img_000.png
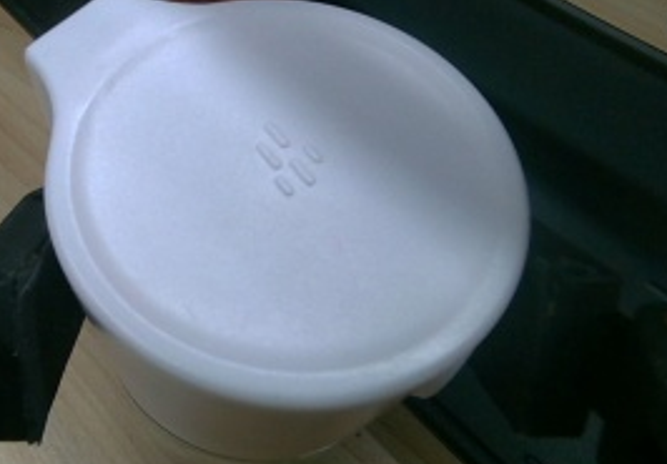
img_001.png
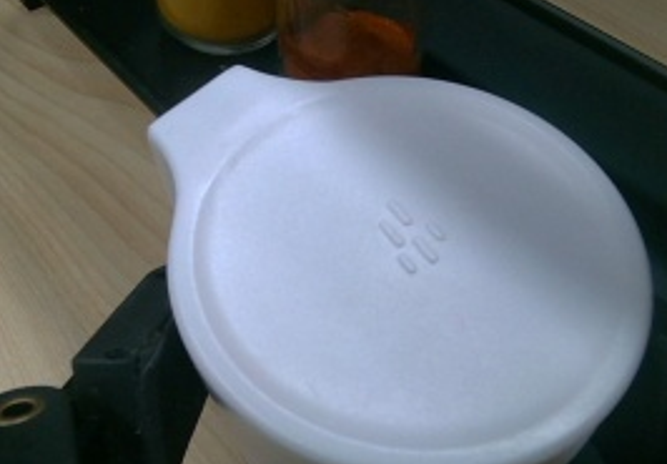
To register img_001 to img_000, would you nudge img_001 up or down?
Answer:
up
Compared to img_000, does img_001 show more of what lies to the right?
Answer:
no
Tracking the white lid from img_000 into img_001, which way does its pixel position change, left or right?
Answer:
right
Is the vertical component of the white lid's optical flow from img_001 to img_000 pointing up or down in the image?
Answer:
up
